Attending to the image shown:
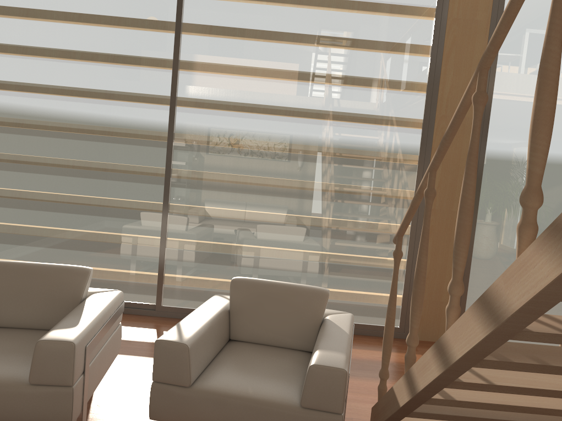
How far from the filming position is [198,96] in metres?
4.12

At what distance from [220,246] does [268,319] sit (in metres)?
1.57

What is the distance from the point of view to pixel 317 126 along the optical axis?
4.13 m

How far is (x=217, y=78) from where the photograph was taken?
4103mm

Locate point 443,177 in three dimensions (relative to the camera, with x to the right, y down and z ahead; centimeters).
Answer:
(139, -28, 417)

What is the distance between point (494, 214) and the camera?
421cm

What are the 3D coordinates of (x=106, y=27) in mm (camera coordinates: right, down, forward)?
(-1463, -1534, 4093)

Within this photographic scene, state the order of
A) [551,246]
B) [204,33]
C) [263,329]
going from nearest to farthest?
[551,246] < [263,329] < [204,33]

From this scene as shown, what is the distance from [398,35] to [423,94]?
20.7 inches

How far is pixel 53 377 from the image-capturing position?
83.1 inches

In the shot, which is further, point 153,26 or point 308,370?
point 153,26

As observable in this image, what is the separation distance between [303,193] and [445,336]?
2.62 meters

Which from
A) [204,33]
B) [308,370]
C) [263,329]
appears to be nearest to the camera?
[308,370]

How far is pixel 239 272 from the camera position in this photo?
4.25 meters

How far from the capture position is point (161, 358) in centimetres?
222

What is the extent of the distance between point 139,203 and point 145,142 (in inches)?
20.6

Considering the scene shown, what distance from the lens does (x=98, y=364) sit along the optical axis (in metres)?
2.52

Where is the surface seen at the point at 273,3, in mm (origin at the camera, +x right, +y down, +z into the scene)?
(-64, -1722, 4046)

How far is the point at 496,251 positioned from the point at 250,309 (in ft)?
8.25

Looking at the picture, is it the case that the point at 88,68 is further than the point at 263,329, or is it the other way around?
the point at 88,68

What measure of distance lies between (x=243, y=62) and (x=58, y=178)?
1869mm

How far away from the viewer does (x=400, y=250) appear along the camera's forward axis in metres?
2.50

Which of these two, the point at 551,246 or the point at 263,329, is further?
the point at 263,329
